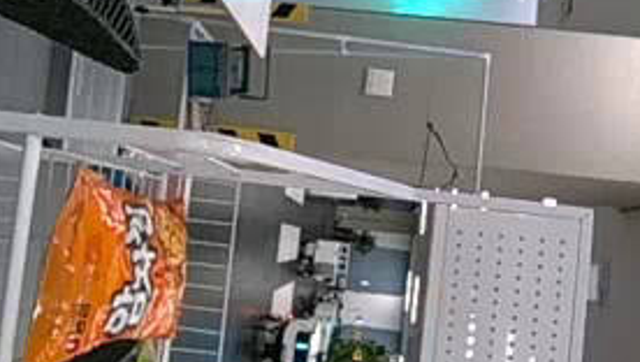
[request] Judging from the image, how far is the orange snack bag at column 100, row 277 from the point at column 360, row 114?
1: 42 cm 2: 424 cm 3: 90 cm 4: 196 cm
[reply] 4
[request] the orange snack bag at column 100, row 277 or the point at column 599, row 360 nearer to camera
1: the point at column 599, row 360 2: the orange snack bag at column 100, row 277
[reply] 2
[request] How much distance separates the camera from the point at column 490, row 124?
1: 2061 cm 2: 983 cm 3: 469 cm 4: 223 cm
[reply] 4
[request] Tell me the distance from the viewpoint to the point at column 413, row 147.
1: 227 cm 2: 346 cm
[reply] 1
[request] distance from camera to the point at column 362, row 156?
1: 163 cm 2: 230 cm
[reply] 2
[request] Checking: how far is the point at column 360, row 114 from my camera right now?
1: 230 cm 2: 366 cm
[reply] 1
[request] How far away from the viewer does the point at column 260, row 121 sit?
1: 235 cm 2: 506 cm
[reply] 1
